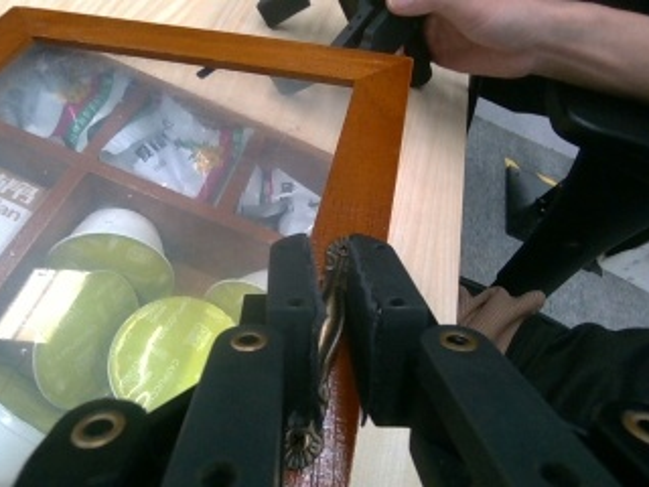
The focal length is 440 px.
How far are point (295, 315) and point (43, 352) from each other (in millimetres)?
101

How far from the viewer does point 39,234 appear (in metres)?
0.162

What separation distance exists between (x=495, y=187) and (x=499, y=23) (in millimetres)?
1372

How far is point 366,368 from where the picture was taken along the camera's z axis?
0.084 meters

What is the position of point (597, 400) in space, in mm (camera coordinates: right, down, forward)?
(192, 111, 327)

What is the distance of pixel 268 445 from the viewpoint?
0.052 metres

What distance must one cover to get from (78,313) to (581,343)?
0.366m

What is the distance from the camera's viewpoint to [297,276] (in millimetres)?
90

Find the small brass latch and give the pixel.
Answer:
(327, 305)

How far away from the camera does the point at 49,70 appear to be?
212 millimetres

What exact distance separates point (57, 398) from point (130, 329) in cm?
3.1

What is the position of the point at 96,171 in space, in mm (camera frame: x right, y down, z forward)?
(-99, -31, 183)

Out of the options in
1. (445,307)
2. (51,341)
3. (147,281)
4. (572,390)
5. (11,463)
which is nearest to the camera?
(11,463)

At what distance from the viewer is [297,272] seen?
0.092m

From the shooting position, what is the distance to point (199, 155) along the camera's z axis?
19.6 centimetres

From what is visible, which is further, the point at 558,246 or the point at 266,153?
the point at 558,246

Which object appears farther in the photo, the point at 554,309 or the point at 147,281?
the point at 554,309

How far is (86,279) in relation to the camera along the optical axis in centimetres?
15.6
